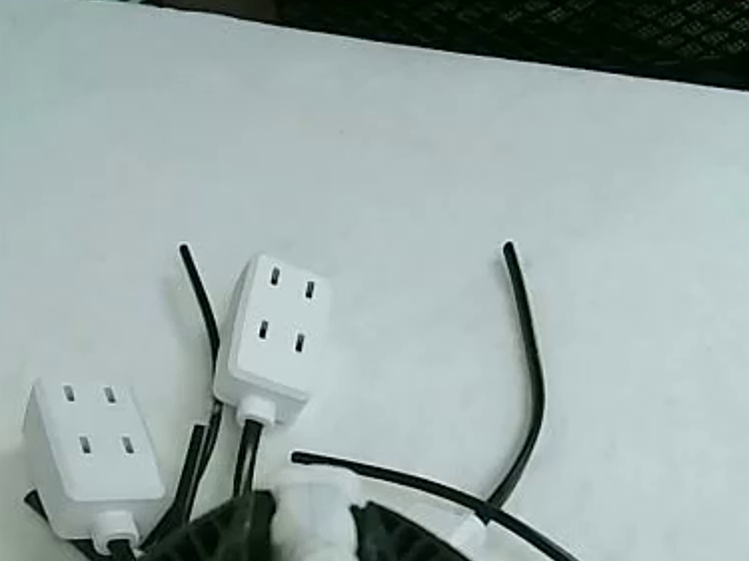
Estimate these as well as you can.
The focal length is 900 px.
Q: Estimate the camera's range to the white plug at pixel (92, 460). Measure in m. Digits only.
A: 0.235
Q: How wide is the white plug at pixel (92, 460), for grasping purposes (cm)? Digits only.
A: 3.3
